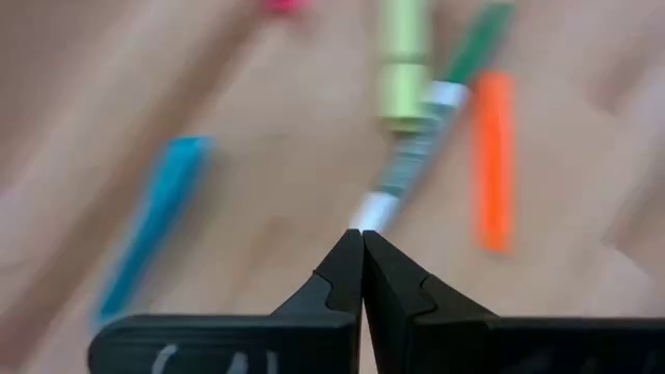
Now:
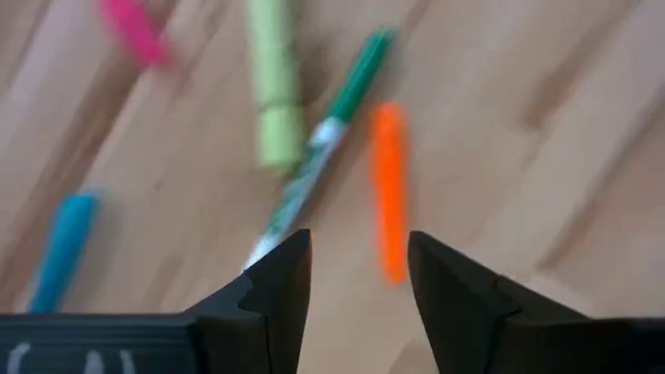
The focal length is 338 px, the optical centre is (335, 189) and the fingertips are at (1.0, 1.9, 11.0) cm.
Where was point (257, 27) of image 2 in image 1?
out of view
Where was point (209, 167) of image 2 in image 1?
[327, 118]
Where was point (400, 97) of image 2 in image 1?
[510, 67]
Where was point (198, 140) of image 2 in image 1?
[319, 90]
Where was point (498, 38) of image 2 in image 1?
[588, 25]
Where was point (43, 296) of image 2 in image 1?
[136, 252]
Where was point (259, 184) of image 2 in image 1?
[373, 140]
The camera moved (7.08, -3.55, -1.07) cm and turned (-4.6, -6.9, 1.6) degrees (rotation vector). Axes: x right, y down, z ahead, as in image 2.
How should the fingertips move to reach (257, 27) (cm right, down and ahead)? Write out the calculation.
Match in image 1: out of view, so can't triangulate
Estimated depth ≈ 14.0 cm
Right of the camera = (x − centre x) × depth ÷ focal length = (257 − 335) × 14.0 ÷ 338 = -3.2 cm
Down from the camera = (y − centre y) × depth ÷ focal length = (27 − 189) × 14.0 ÷ 338 = -6.7 cm
From the fingertips = (right, down, depth) − fingertips = (-3.2, -6.7, 14.0) − (1.0, 1.9, 11.0) = (-4.2, -8.6, 3.0) cm
Between the fingers? no
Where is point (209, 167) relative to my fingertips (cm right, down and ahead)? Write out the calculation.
Match in image 1: (327, 118)
Lens distortion: small
Corrected for the turn = (327, 118) rotated by (4.6, 6.9, -1.6) degrees = (366, 88)
Shift in x = 366 − 209 = 157 px
Pixels from centre = 366 − 335 = 31 px
Depth = (focal length × move right − pixels from centre × move ahead) ÷ shift = (338 × 7.08 − 31 × (-1.07)) ÷ 157 = (2393.04 − (-33.17)) ÷ 157 = 2426.21 ÷ 157 = 15.5 cm
Right of the camera = (x − centre x) × depth ÷ focal length = (209 − 335) × 15.5 ÷ 338 = -5.8 cm
Down from the camera = (y − centre y) × depth ÷ focal length = (167 − 189) × 15.5 ÷ 338 = -1.0 cm
From the fingertips = (right, down, depth) − fingertips = (-5.8, -1.0, 15.5) − (1.0, 1.9, 11.0) = (-6.8, -2.9, 4.5) cm
Between the fingers? no
